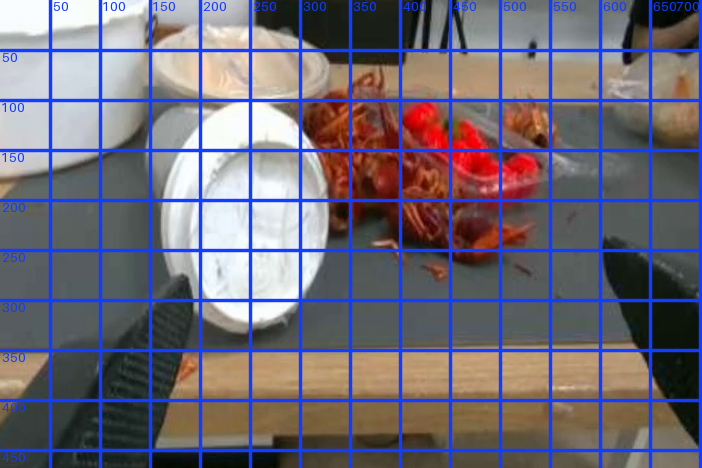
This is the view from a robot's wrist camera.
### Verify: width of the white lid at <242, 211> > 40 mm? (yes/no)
yes

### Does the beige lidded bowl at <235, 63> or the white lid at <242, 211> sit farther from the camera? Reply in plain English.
The beige lidded bowl sits farther back.

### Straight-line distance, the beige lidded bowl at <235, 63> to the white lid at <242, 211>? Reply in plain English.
~234 mm

